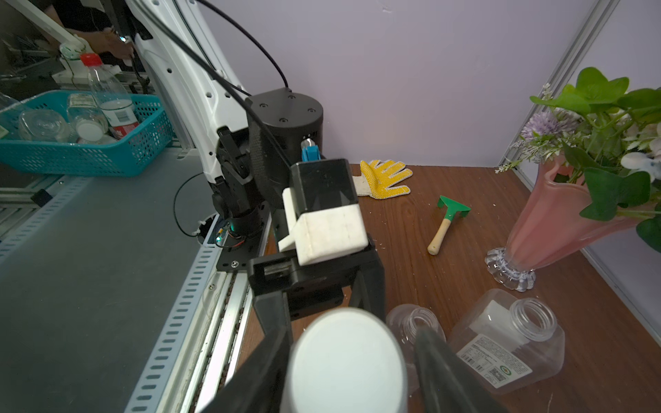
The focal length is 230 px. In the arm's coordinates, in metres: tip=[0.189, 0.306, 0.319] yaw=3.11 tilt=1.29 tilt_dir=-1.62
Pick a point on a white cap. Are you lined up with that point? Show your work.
White cap: at (347, 370)
Where the gripper would land if lowered vertically: (343, 340)
Error right in the image ≈ -0.001 m
Error up in the image ≈ -0.015 m
Image right, in the arm's axes = (cos(yaw), sin(yaw)) = (cos(3.11), sin(3.11)) = (-1.000, 0.032)
Image up, in the arm's axes = (-sin(yaw), cos(yaw)) = (-0.032, -1.000)
Move = error right · image right + error up · image up = -0.001 · (-1.000, 0.032) + (-0.015) · (-0.032, -1.000) = (0.001, 0.015) m
Goal = tip + move = (0.189, 0.306) + (0.001, 0.015) = (0.190, 0.321) m
Length of the move = √(0.001² + 0.015²) = 0.015 m
Lined up (within 0.02 m)? 0.015 < 0.02, so yes
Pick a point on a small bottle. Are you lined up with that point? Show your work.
Small bottle: at (508, 337)
Where the gripper would land if lowered vertically: (343, 340)
Error right in the image ≈ 0.202 m
Error up in the image ≈ 0.067 m
Image right, in the arm's axes = (cos(yaw), sin(yaw)) = (cos(3.11), sin(3.11)) = (-1.000, 0.032)
Image up, in the arm's axes = (-sin(yaw), cos(yaw)) = (-0.032, -1.000)
Move = error right · image right + error up · image up = 0.202 · (-1.000, 0.032) + 0.067 · (-0.032, -1.000) = (-0.204, -0.061) m
Goal = tip + move = (0.189, 0.306) + (-0.204, -0.061) = (-0.015, 0.245) m
Length of the move = √((-0.204)² + (-0.061)²) = 0.213 m
Lined up (within 0.02 m)? 0.213 ≥ 0.02, so no
